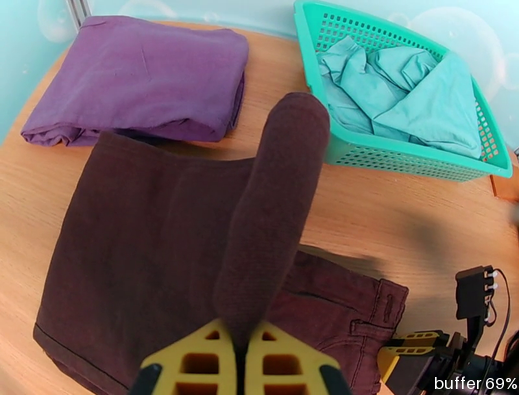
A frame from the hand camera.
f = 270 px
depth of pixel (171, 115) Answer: 28.7cm
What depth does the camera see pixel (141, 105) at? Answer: 30.0cm
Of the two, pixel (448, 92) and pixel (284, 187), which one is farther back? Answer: pixel (448, 92)
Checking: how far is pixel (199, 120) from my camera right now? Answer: 27.9cm
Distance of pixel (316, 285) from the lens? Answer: 24.9cm
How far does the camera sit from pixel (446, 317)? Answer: 25.9cm
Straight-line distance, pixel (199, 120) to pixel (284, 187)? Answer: 22.6cm
